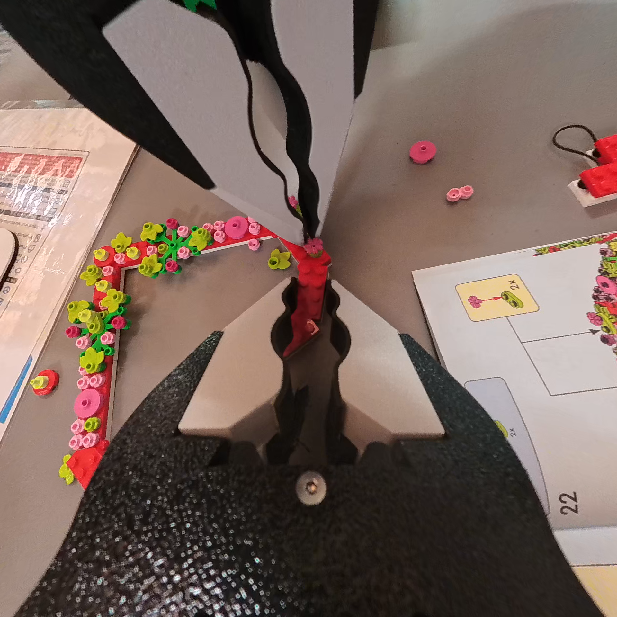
Determine whether pixel (37,157) or pixel (12,400) is closer to the camera.
pixel (12,400)
how far apart pixel (256,257) and pixel (12,400)
In cm, please.
18.7
i need the depth for pixel (256,257)
In cm, please.
17.2
Is pixel (148,314) nearer to the point the photo was taken from than pixel (555,365)?
No.
How far from pixel (148,314) is pixel (555,365), in cm?
23.0
the depth at pixel (359,160), in cm?
18.0
From this vantage point, how far off is pixel (375,96), in cm?
19.4
